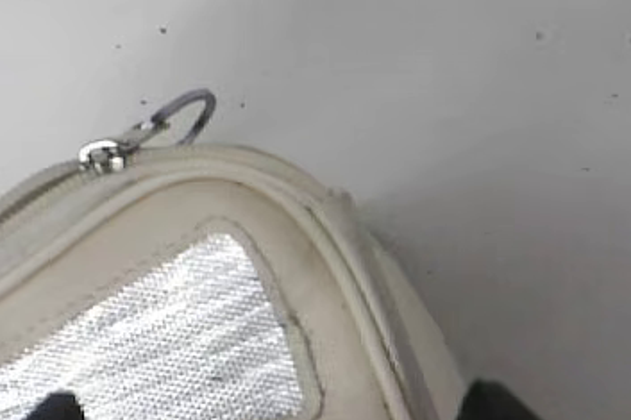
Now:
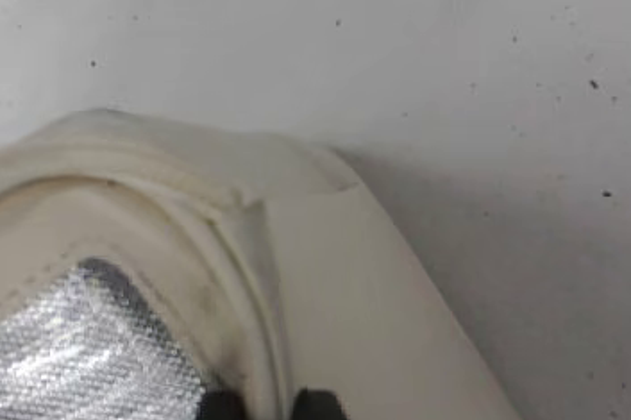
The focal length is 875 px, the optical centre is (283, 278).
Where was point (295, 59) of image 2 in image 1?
[451, 141]
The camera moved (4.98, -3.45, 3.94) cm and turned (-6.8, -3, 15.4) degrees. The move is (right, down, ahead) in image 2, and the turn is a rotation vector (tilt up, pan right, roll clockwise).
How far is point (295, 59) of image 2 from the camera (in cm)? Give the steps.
Match in image 1: (451, 141)
Lens distortion: small
Without the rotation = (451, 141) rotated by (6.8, 3, -15.4) degrees = (446, -17)
Parallax in x = 446 − 295 = 151 px
Pixels from centre = 446 − 283 = 163 px
Depth = (focal length × move right − pixels from centre × move ahead) / parallax = (875 × 4.98 − 163 × 3.94) / 151 = (4357.5 − 642.22) / 151 = 3715.28 / 151 = 24.6 cm
